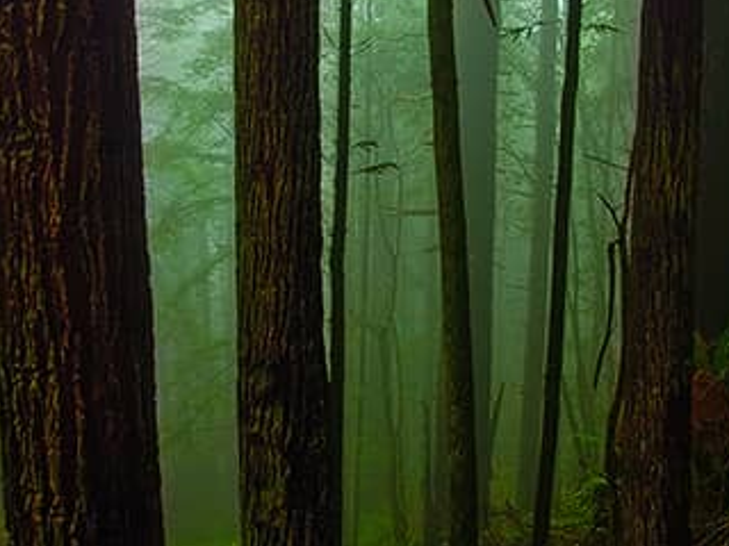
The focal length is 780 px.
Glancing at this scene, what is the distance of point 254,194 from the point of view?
3942 millimetres

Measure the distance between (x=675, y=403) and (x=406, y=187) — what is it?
20.3m

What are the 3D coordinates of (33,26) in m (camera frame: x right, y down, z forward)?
(-1.46, -1.09, 3.52)

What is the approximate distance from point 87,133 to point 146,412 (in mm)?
1348

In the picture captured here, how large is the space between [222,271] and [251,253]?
2551cm

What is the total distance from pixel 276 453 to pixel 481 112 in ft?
28.1

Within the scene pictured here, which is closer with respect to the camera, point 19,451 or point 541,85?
point 19,451

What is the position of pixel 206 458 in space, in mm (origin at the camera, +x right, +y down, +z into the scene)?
(-4915, 5785, 24354)

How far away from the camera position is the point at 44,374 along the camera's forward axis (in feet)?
11.7

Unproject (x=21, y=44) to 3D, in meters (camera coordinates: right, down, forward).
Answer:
(-1.51, -1.01, 3.53)

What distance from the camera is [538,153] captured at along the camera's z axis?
16026 mm

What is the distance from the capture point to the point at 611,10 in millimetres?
18378

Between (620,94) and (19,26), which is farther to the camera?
(620,94)

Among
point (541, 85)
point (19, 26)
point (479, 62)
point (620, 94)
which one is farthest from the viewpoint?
point (620, 94)

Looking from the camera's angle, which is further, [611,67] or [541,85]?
[611,67]

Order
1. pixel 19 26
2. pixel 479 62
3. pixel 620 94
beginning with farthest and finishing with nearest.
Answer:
pixel 620 94, pixel 479 62, pixel 19 26

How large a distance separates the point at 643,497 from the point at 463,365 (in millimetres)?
1157

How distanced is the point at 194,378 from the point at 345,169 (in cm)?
1918

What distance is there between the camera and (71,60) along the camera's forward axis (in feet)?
11.7

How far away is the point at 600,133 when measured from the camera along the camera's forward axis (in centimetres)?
1959

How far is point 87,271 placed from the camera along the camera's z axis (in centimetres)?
360

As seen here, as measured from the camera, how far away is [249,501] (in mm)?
3981

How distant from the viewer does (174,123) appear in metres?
21.4
